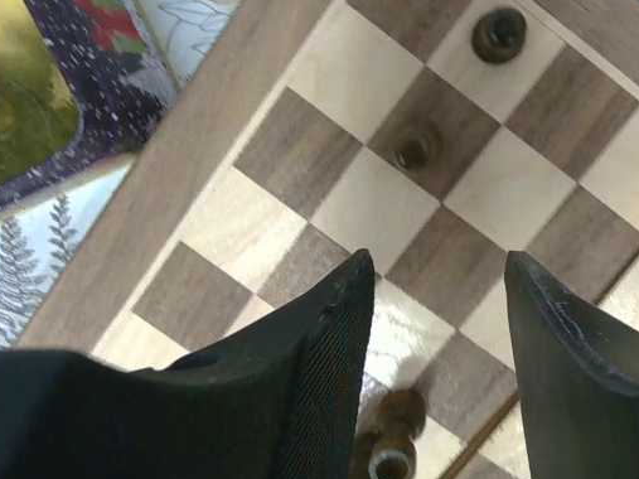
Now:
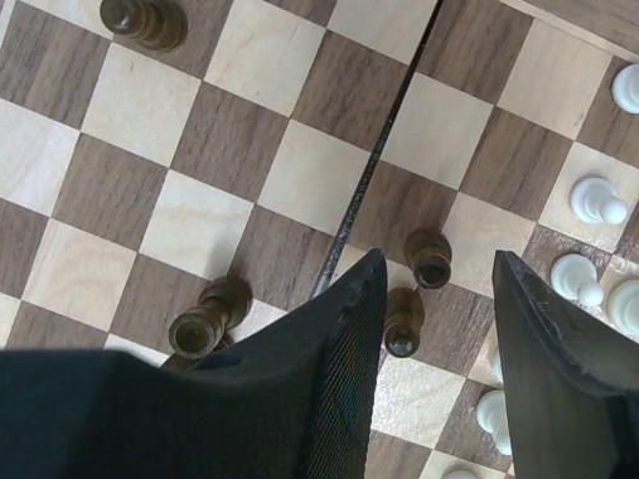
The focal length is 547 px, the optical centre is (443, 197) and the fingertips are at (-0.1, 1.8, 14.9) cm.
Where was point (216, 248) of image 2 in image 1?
[405, 362]
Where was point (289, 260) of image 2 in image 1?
[473, 390]
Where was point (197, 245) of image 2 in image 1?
[388, 353]
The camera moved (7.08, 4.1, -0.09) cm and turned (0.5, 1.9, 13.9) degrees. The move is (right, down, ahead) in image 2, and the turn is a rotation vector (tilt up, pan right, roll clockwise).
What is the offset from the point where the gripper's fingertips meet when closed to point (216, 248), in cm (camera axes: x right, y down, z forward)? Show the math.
Same point in image 1: (405, 362)
Lens distortion: small
Without the rotation = (405, 362) rotated by (-0.5, -1.9, -13.9) degrees = (428, 374)
Shift in x = 428 − 216 = 212 px
Pixels from centre = 428 − 443 = -15 px
Depth = (focal length × move right − pixels from centre × move ahead) / shift = (547 × 7.08 − (-15) × (-0.09)) / 212 = (3872.76 − 1.35) / 212 = 3871.41 / 212 = 18.3 cm
Right of the camera = (x − centre x) × depth / focal length = (216 − 443) × 18.3 / 547 = -7.6 cm
Down from the camera = (y − centre y) × depth / focal length = (248 − 197) × 18.3 / 547 = 1.7 cm
From the fingertips = (right, down, depth) − fingertips = (-7.6, 1.7, 18.3) − (-0.1, 1.8, 14.9) = (-7.5, -0.1, 3.4) cm
Between the fingers? no
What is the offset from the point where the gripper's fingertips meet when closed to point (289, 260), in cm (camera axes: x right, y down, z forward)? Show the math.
Same point in image 1: (473, 390)
Lens distortion: small
Without the rotation = (473, 390) rotated by (-0.5, -1.9, -13.9) degrees = (501, 384)
Shift in x = 501 − 289 = 212 px
Pixels from centre = 501 − 443 = 58 px
Depth = (focal length × move right − pixels from centre × move ahead) / shift = (547 × 7.08 − 58 × (-0.09)) / 212 = (3872.76 − (-5.22)) / 212 = 3877.98 / 212 = 18.3 cm
Right of the camera = (x − centre x) × depth / focal length = (289 − 443) × 18.3 / 547 = -5.2 cm
Down from the camera = (y − centre y) × depth / focal length = (260 − 197) × 18.3 / 547 = 2.1 cm
From the fingertips = (right, down, depth) − fingertips = (-5.2, 2.1, 18.3) − (-0.1, 1.8, 14.9) = (-5.1, 0.3, 3.4) cm
Between the fingers? no
